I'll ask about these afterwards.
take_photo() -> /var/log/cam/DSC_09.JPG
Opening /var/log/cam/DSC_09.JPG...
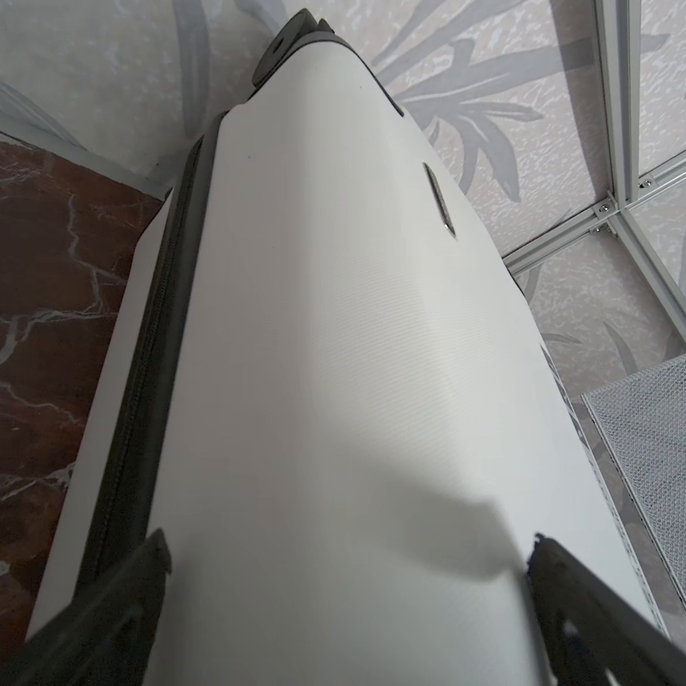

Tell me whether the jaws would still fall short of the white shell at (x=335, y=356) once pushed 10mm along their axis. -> yep
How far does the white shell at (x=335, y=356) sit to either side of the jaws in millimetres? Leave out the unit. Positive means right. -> -2
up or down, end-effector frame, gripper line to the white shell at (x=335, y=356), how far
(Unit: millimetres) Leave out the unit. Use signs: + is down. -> -39
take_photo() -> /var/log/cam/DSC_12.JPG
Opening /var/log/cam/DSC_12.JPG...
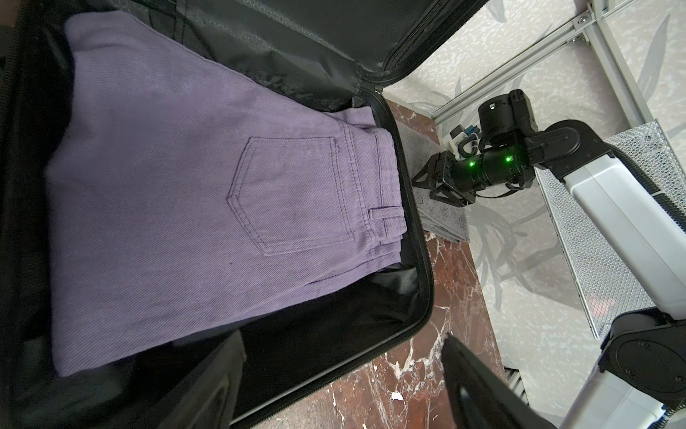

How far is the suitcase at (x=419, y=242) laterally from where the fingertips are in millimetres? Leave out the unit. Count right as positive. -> 113
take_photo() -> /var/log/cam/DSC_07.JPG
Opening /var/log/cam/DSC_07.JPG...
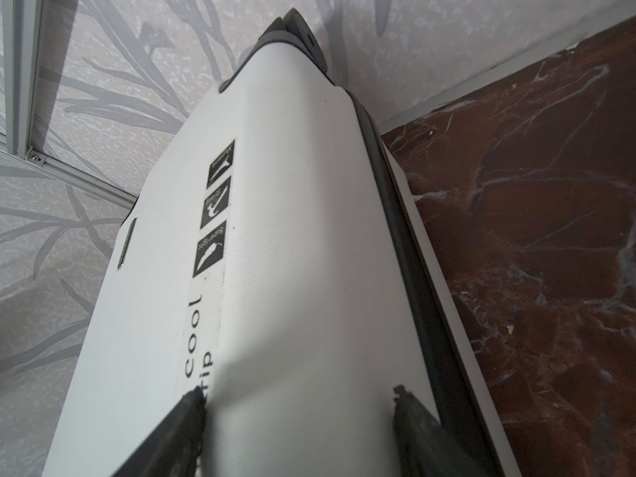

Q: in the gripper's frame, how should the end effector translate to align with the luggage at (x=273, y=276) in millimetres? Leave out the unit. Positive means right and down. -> (-7, -32)
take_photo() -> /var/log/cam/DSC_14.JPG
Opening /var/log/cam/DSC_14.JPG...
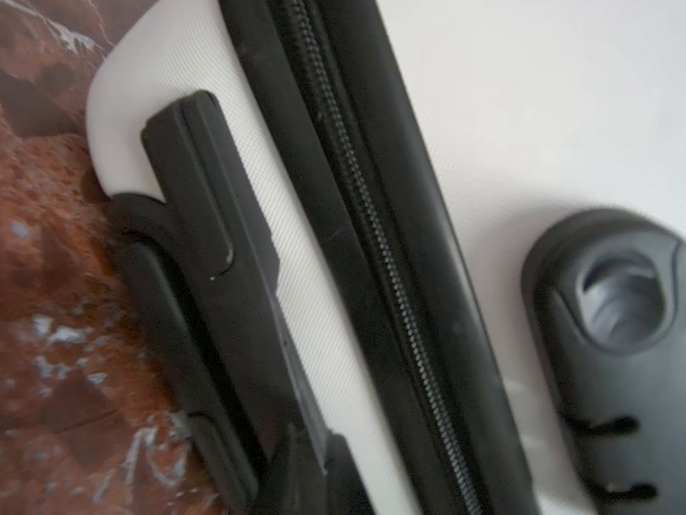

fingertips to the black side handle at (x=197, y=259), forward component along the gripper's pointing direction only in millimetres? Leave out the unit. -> 29
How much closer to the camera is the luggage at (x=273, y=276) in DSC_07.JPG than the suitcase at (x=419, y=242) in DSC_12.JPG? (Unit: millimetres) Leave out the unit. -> 239
